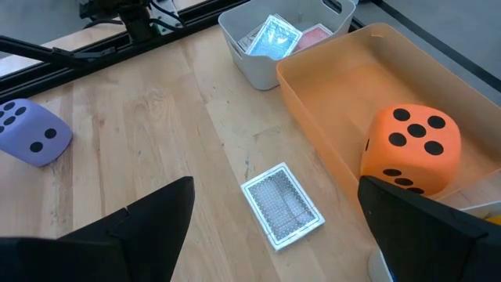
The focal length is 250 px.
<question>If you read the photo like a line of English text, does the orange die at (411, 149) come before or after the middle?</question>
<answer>after</answer>
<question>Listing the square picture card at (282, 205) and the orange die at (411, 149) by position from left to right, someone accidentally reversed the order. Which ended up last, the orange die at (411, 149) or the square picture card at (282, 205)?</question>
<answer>the square picture card</answer>
